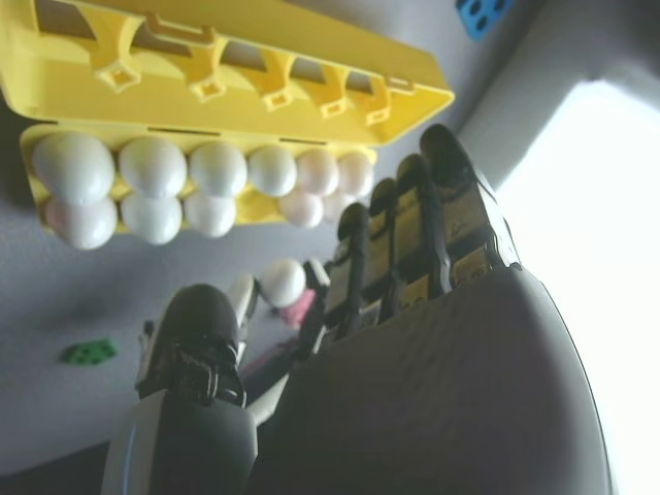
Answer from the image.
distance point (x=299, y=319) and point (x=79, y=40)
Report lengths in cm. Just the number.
38.9
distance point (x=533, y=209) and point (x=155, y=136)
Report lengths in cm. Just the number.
36.6
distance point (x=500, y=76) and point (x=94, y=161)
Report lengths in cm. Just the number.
37.7
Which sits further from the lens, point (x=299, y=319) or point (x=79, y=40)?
point (x=299, y=319)
